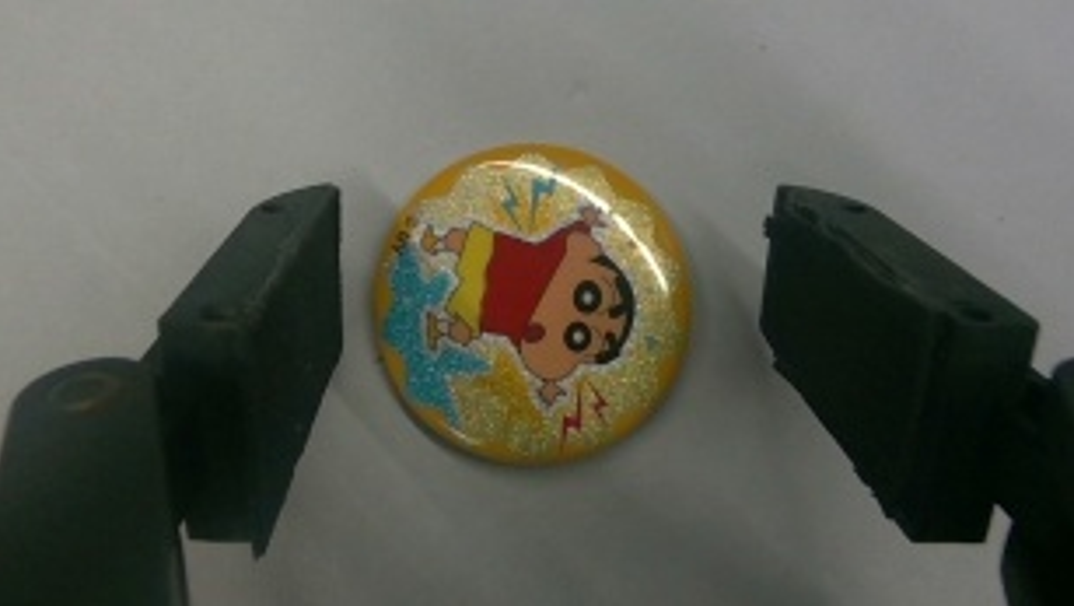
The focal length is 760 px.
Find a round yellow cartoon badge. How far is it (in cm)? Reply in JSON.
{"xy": [533, 303], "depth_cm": 10.3}
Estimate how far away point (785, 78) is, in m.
0.115
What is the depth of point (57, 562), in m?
0.044
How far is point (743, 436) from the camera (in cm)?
10.5
